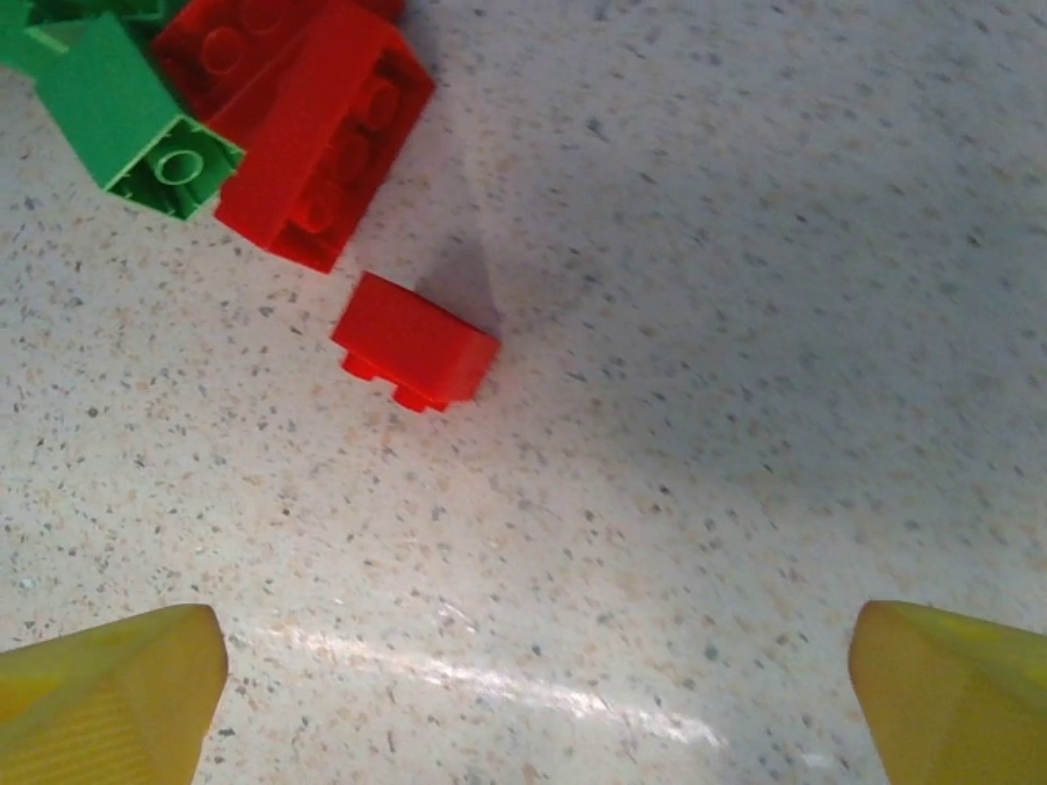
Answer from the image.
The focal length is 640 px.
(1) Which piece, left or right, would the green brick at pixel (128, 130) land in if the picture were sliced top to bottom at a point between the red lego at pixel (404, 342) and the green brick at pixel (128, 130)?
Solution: left
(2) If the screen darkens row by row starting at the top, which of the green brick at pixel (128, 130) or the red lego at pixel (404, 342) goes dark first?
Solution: the green brick
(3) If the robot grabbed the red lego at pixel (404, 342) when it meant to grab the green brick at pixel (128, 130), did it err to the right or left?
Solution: right
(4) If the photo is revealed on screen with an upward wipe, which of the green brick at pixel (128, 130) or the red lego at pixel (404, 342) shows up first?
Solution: the red lego
